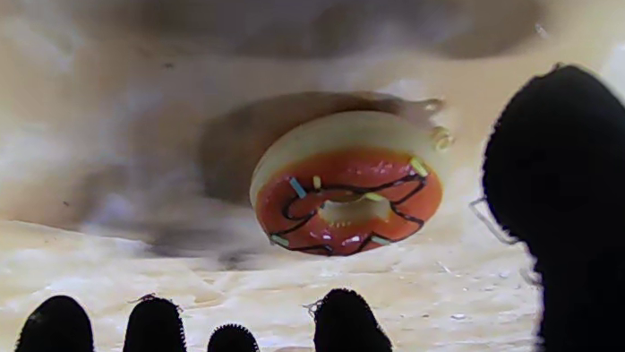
> how wide would u say the donut at column 347, row 177 is
A: 47 millimeters B: 99 millimeters
A
